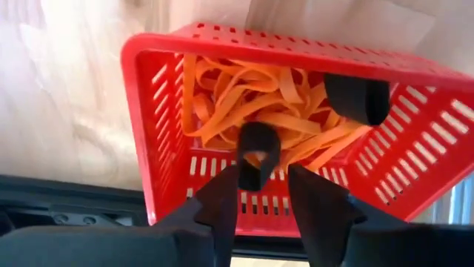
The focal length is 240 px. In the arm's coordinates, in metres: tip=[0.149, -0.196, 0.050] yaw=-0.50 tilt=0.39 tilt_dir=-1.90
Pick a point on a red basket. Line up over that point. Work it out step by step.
Red basket: at (415, 160)
Going straight down, the gripper lands at: (255, 147)
Offset right in the picture ≈ 0.092 m
Offset up in the picture ≈ -0.014 m
Picture right, in the arm's axes = (cos(yaw), sin(yaw)) = (cos(-0.50), sin(-0.50)) = (0.878, -0.479)
Picture up, in the arm's axes = (-sin(yaw), cos(yaw)) = (0.479, 0.878)
Move = offset right × picture right + offset up × picture up = 0.092 × (0.878, -0.479) + (-0.014) × (0.479, 0.878) = (0.074, -0.056) m
Goal = tip + move = (0.149, -0.196) + (0.074, -0.056) = (0.223, -0.252) m
Distance to move = √(0.074² + (-0.056)²) = 0.093 m
Already lined up (within 0.02 m)? 0.093 ≥ 0.02, so no
